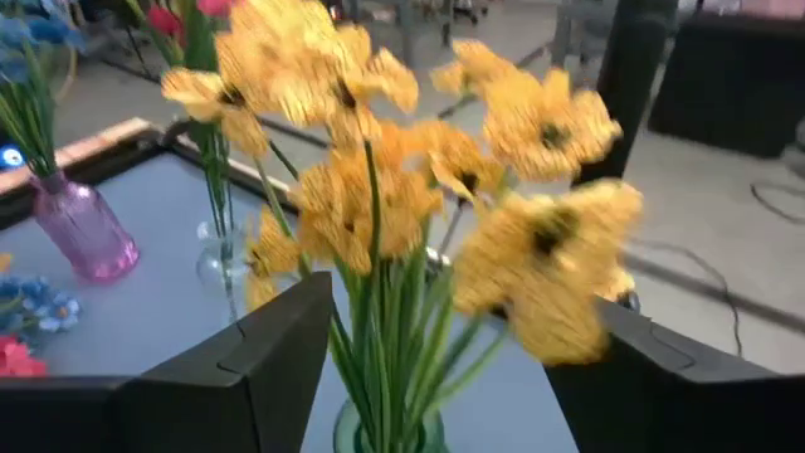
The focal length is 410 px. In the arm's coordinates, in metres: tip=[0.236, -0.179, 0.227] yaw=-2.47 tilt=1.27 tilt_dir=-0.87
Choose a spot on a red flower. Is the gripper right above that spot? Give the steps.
Red flower: at (20, 365)
Where the gripper would land: below the picture
Gap right in the picture ≈ -0.336 m
Gap up in the picture ≈ 0.111 m
Picture right, in the arm's axes = (cos(yaw), sin(yaw)) = (cos(-2.47), sin(-2.47)) = (-0.783, -0.622)
Picture up, in the arm's axes = (-sin(yaw), cos(yaw)) = (0.622, -0.783)
Move = gap right × picture right + gap up × picture up = -0.336 × (-0.783, -0.622) + 0.111 × (0.622, -0.783) = (0.332, 0.122) m
Target = tip + move = (0.236, -0.179) + (0.332, 0.122) = (0.568, -0.057) m
Length of the move = √(0.332² + 0.122²) = 0.354 m
Lined up (within 0.02 m)? 0.354 ≥ 0.02, so no
